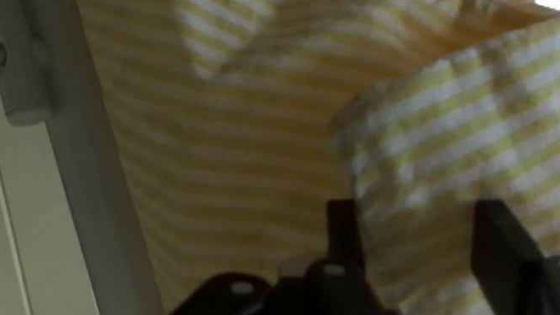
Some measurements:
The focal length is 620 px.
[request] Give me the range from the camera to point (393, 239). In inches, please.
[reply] About 6.2 inches.
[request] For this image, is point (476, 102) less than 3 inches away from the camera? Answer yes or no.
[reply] No.
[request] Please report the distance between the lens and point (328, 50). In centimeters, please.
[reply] About 18.8 centimeters.
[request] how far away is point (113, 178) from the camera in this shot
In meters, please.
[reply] About 0.238 meters.
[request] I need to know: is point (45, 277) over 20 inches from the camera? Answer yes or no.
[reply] Yes.
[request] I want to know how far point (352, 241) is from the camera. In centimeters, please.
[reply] About 14.1 centimeters.
